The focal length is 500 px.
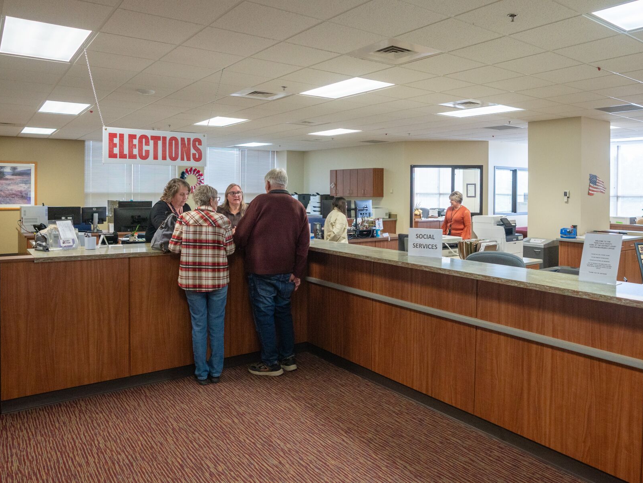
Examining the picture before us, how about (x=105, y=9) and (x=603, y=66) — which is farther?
(x=603, y=66)

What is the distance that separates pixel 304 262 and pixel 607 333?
2.15 meters

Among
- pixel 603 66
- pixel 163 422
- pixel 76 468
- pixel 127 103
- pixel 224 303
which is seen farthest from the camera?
pixel 127 103

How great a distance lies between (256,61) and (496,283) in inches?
123

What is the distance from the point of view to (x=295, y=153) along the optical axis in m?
14.4

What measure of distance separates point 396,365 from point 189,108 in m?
5.33

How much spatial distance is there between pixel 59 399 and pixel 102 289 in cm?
77

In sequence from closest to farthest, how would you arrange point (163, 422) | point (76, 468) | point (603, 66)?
1. point (76, 468)
2. point (163, 422)
3. point (603, 66)

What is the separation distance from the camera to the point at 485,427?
9.47 ft

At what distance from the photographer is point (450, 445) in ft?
9.01

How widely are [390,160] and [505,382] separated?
9539mm

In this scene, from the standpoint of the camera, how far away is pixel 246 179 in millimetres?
14215

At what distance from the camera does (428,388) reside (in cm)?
322

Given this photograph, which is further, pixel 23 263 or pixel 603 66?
pixel 603 66

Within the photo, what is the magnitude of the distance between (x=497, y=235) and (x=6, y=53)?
238 inches

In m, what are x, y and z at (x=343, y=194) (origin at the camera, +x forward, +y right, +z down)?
(13.07, 0.57, -1.24)

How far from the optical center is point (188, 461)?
102 inches

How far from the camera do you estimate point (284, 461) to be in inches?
102

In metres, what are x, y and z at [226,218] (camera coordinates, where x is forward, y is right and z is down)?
(3.58, -0.69, -0.16)

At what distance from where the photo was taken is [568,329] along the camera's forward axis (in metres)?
2.43

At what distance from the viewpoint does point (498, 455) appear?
2643 millimetres

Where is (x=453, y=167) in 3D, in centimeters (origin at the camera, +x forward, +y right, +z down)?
(1147, 306, -170)
